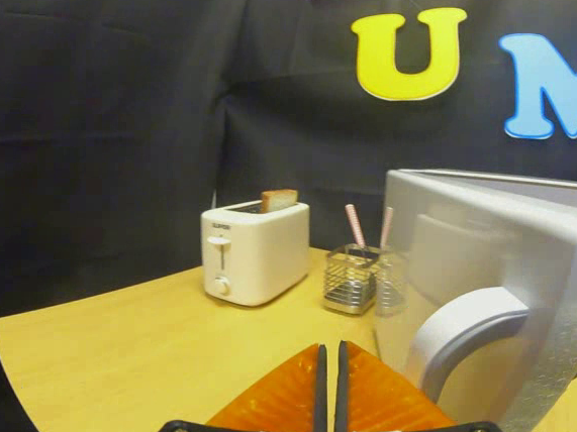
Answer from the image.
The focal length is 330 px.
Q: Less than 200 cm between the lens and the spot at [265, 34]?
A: yes
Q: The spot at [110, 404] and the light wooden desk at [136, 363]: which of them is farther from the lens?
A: the light wooden desk at [136, 363]
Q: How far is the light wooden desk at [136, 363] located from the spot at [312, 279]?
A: 37.3 cm
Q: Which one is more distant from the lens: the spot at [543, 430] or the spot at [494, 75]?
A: the spot at [494, 75]
